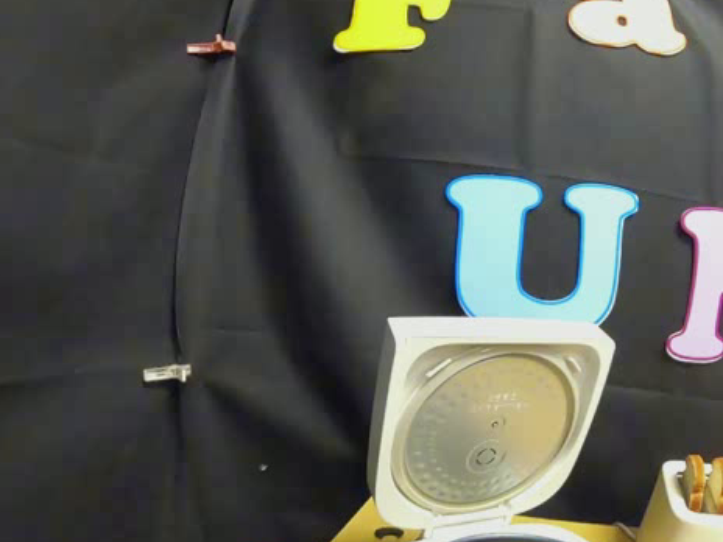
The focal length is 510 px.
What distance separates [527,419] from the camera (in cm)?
46.5

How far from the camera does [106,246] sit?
78.4 cm

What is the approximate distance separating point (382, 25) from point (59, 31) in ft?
2.05

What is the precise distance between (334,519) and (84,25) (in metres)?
1.20

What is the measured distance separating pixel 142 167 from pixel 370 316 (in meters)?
0.53

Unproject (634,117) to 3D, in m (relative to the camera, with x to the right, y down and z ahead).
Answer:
(0.478, -0.330, 0.760)

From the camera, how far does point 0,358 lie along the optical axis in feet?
1.92

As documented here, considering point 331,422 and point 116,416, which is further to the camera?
point 331,422

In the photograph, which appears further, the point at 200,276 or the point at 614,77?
the point at 200,276

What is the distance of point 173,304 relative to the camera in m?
0.94

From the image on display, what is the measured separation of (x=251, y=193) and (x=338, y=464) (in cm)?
64.2

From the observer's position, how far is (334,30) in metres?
0.95

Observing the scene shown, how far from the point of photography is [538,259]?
0.82m

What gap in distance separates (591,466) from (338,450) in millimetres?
489

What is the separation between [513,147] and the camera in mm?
837

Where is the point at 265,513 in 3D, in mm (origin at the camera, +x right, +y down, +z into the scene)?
(-216, 583, 939)

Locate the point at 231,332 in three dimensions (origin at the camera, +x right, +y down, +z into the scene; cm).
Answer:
(-26.0, 13.4, 96.1)

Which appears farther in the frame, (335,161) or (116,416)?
(335,161)

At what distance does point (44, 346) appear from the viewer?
0.66m

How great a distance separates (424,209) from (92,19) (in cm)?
73.9

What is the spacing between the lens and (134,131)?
32.45 inches
